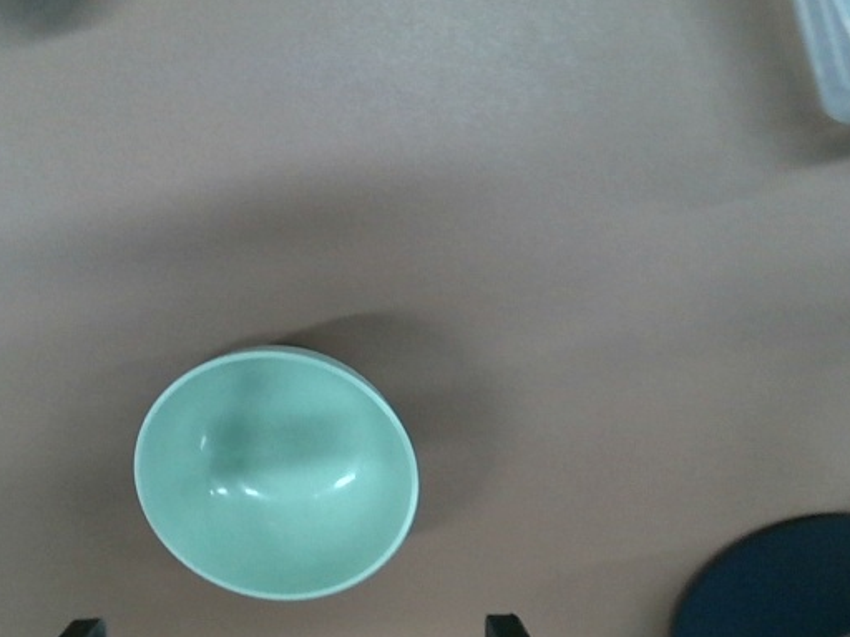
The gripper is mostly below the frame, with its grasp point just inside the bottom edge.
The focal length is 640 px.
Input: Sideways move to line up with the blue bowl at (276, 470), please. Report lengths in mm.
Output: 23 mm to the left
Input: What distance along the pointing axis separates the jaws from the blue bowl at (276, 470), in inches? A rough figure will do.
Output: about 8 in
